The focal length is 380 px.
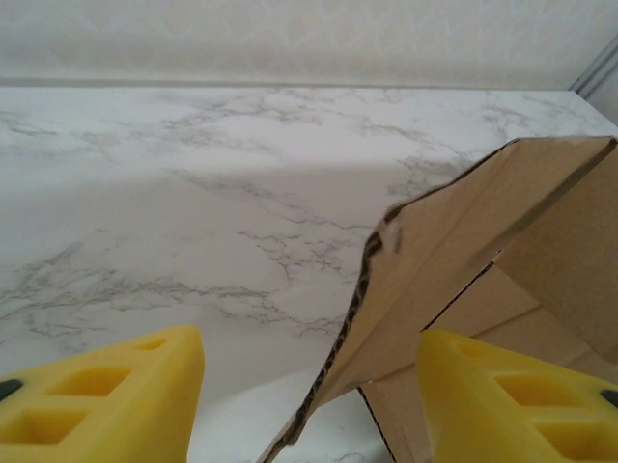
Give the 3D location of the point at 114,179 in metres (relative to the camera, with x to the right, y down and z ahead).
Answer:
(-0.145, -0.037, 0.282)

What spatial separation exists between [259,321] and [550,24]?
24.80 inches

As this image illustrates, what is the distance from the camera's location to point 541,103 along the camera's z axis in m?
0.611

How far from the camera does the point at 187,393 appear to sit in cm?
8.6

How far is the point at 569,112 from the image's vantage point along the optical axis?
2.053 ft

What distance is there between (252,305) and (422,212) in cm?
19.5

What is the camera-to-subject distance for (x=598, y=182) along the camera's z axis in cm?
11.0

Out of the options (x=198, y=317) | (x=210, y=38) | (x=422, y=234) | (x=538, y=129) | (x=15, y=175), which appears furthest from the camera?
(x=538, y=129)

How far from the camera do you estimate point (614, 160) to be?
0.109 meters

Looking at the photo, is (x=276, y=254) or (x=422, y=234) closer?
(x=422, y=234)

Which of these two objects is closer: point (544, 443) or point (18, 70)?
point (544, 443)

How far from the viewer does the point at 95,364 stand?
0.071m

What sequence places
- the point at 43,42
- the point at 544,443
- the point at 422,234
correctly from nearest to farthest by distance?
the point at 544,443 → the point at 422,234 → the point at 43,42

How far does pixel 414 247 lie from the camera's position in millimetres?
80

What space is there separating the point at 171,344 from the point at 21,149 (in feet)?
0.917

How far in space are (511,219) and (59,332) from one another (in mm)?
228

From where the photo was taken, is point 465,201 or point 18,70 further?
point 18,70

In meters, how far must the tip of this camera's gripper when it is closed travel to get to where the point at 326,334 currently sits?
0.163

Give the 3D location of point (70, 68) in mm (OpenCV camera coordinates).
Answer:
(-217, -148, 344)

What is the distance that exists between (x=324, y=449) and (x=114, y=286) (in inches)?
6.21

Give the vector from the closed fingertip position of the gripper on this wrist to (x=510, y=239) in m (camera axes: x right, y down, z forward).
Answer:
(0.063, -0.027, 0.024)

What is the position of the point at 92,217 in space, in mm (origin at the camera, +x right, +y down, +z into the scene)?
(-148, -8, 258)

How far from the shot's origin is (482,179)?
3.16 inches

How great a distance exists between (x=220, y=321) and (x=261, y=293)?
0.034 meters

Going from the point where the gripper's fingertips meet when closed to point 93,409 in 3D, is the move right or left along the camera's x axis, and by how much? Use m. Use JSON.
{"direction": "left", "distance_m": 0.034}

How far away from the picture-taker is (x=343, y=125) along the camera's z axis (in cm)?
40.9

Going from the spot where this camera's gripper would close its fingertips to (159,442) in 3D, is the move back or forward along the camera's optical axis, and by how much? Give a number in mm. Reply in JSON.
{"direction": "back", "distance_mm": 24}
